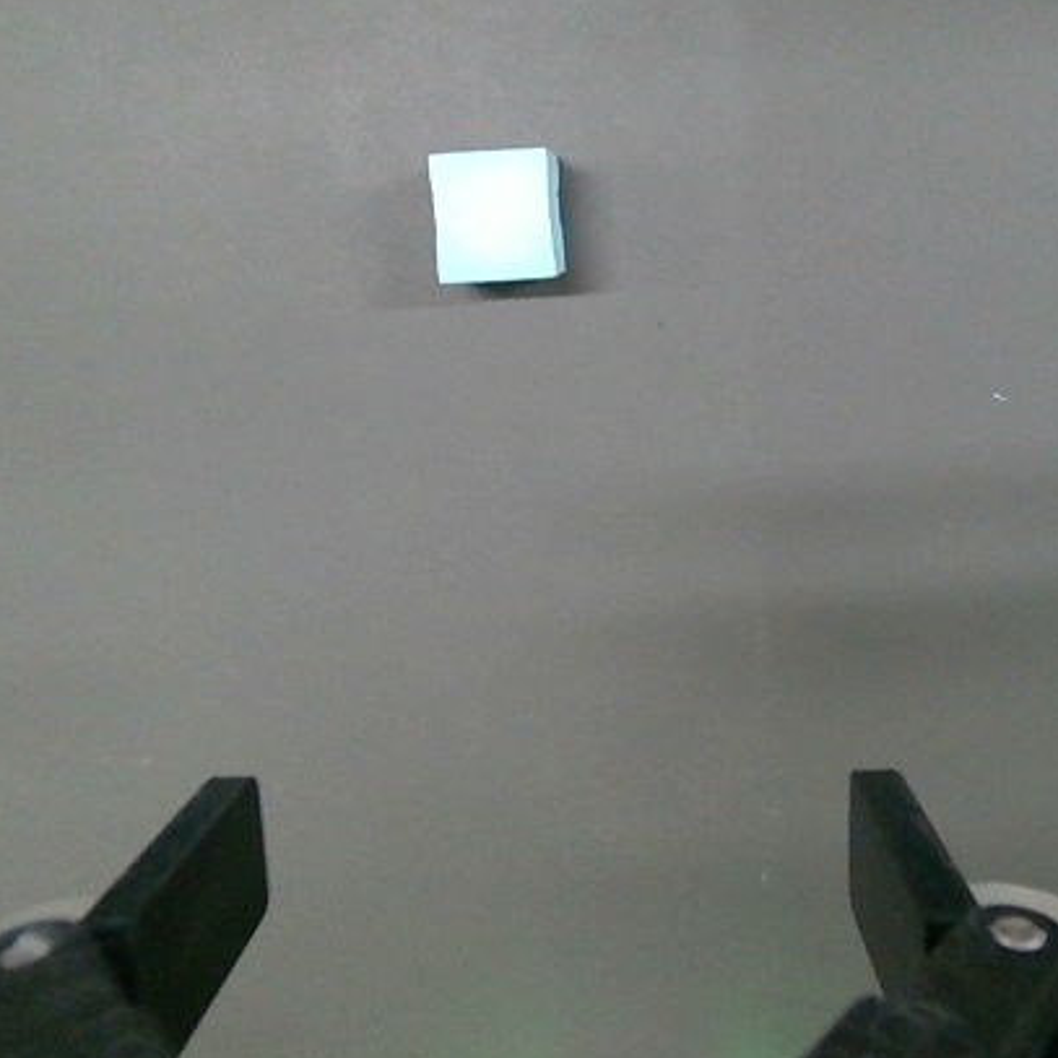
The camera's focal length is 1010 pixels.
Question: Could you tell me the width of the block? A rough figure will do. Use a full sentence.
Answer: The breadth of the block is about 6 cm.

